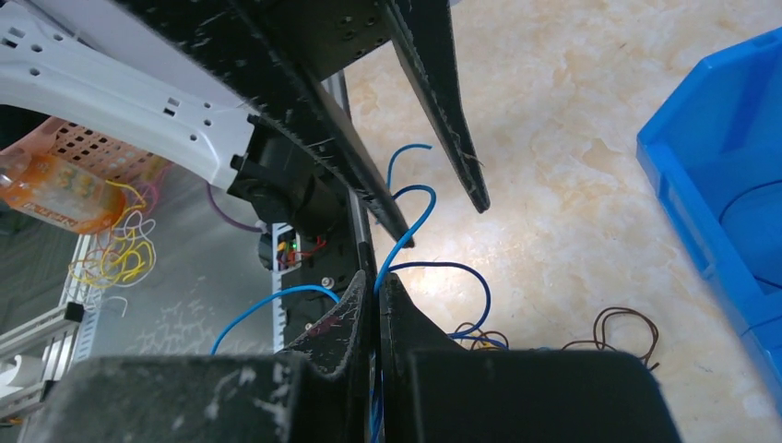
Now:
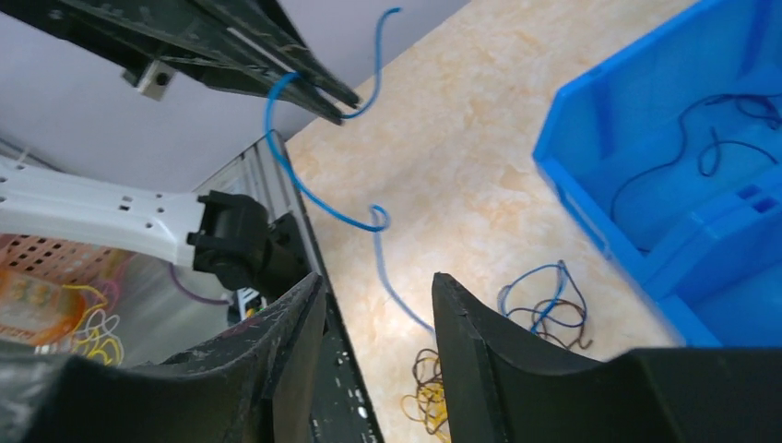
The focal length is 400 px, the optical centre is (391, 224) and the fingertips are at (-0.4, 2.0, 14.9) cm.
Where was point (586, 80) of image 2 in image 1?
[747, 51]
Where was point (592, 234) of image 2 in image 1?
[691, 244]
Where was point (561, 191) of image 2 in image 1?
[664, 184]
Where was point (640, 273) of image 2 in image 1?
[752, 310]
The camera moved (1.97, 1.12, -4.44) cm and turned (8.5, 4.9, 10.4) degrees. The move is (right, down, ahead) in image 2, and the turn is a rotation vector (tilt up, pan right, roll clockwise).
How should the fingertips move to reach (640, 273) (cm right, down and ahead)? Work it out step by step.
In image 1: (752, 310)
Lens distortion: small
With the camera's turn undone = (752, 310) rotated by (-8.5, -4.9, -10.4) degrees = (718, 303)
Disparity in x = 718 − 640 = 78 px
Pixels from centre = 718 − 391 = 327 px
Depth = (focal length × move right − pixels from centre × move ahead) / disparity = (400 × 1.97 − 327 × (-4.44)) / 78 = (788 − (-1451.88)) / 78 = 2239.88 / 78 = 28.7 cm
Right of the camera ≈ 18.1 cm
Down from the camera ≈ 3.6 cm
Offset = (right, down, depth) − fingertips = (18.1, 3.6, 28.7) − (-0.4, 2.0, 14.9) = (18.5, 1.6, 13.8) cm
Between the fingers? no
